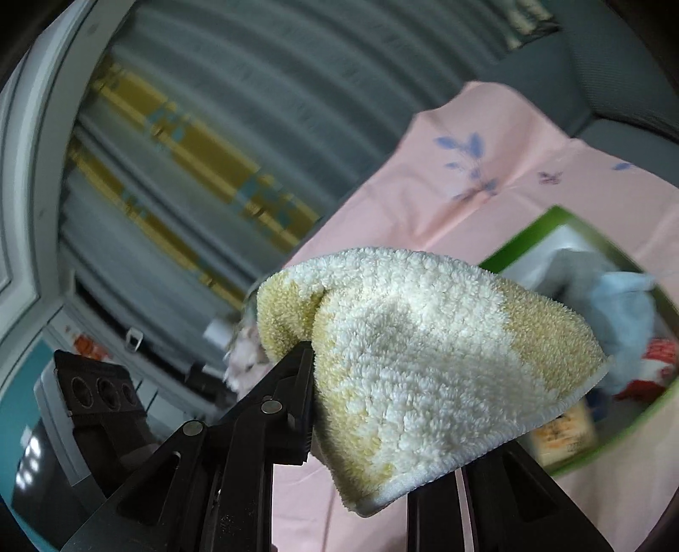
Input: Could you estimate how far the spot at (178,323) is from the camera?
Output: About 59.8 in
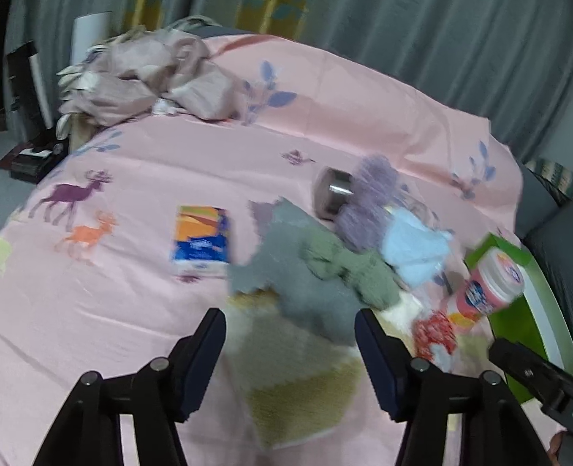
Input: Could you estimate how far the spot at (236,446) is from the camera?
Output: About 5.1 in
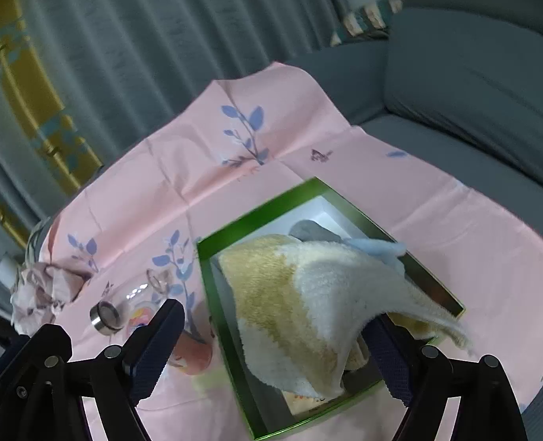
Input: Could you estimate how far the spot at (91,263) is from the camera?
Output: About 23.1 in
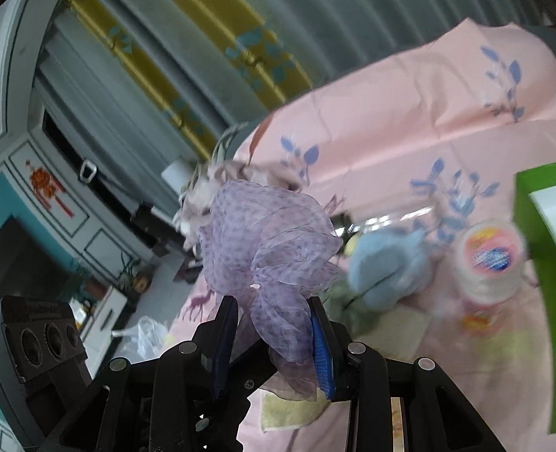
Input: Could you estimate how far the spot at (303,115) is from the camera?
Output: About 22.1 in
